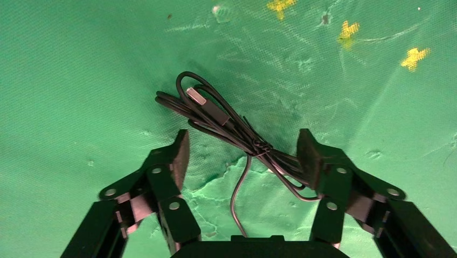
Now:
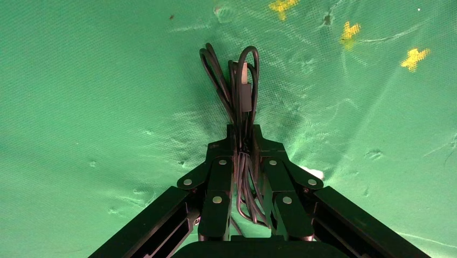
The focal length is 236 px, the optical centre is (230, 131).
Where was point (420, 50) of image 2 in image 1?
[419, 50]
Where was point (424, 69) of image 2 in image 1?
[424, 68]
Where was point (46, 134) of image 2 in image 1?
[43, 133]
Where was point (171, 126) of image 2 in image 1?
[169, 125]
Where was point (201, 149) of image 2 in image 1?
[199, 149]
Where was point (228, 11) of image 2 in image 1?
[226, 11]
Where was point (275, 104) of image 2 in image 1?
[272, 104]
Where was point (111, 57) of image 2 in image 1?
[108, 57]
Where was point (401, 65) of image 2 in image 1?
[401, 64]
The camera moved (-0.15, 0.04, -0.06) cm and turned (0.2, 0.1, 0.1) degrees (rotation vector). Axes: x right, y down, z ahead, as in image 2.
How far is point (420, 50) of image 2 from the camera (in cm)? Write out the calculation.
In image 1: (419, 50)
Lens distortion: small
Without the rotation = (419, 50) rotated by (-0.2, -0.1, -0.1) degrees = (418, 51)
Shift in x = 418 - 420 = -2 px, too small to triangulate
Depth ≈ 14.1 cm
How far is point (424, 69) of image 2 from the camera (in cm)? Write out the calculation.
In image 1: (424, 68)
Lens distortion: small
Without the rotation = (424, 68) rotated by (-0.2, -0.1, -0.1) degrees = (423, 69)
Shift in x = 423 - 424 = -1 px, too small to triangulate
Depth ≈ 14.7 cm
